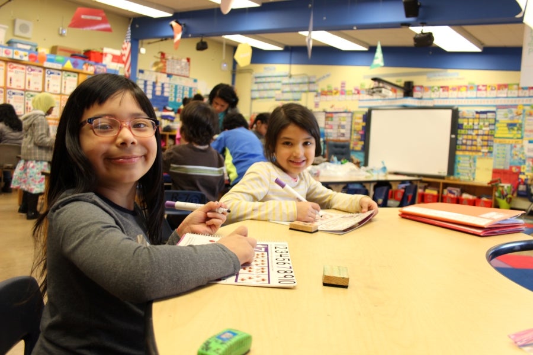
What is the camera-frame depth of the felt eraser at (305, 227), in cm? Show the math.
Edges: (289, 225), (317, 228)
Actual size across the line of sight ≈ 8.9 cm
Size in pixels = √((317 − 289)² + (228 − 225)²) = 28 px
Focal length ≈ 430 px
Distance = focal length × actual size ÷ size in pixels = 430 × 8.9 ÷ 28 = 136.7 cm
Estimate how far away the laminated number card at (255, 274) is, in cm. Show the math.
Edges: (177, 245), (290, 255)
Actual size across the line of sight ≈ 24.0 cm
Size in pixels = √((290 − 177)² + (255 − 245)²) = 113 px
Distance = focal length × actual size ÷ size in pixels = 430 × 24.0 ÷ 113 = 91.3 cm
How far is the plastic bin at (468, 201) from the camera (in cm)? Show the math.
Edges: (459, 198), (476, 201)
Actual size across the line of sight ≈ 26.9 cm
Size in pixels = √((476 − 459)² + (201 − 198)²) = 17 px
Distance = focal length × actual size ÷ size in pixels = 430 × 26.9 ÷ 17 = 680.4 cm
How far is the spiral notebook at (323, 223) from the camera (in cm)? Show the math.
Edges: (271, 221), (369, 220)
Actual size across the line of sight ≈ 32.5 cm
Size in pixels = √((369 − 271)² + (221 − 220)²) = 98 px
Distance = focal length × actual size ÷ size in pixels = 430 × 32.5 ÷ 98 = 142.6 cm
